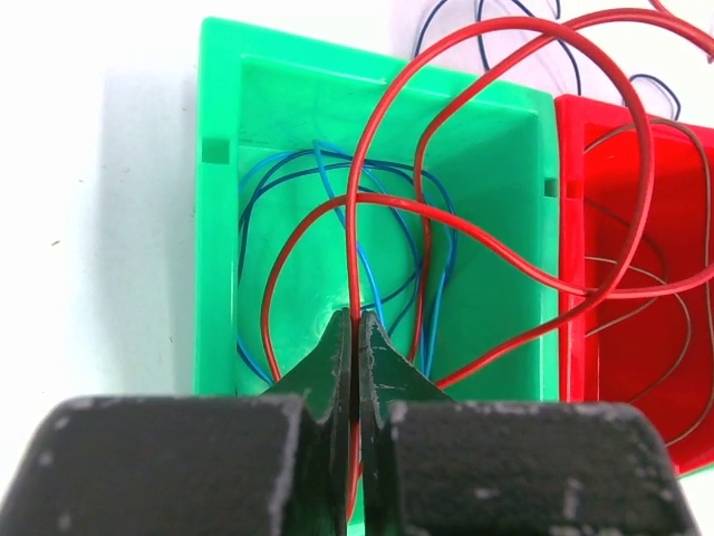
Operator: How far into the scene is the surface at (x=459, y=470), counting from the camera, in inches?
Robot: 1.2
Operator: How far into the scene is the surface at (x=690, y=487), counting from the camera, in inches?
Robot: 11.1
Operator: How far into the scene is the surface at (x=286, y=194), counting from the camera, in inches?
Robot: 7.5
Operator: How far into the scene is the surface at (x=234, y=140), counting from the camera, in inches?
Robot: 4.4
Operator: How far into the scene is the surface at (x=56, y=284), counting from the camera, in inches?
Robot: 6.3
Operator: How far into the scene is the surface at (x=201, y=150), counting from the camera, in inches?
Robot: 4.3
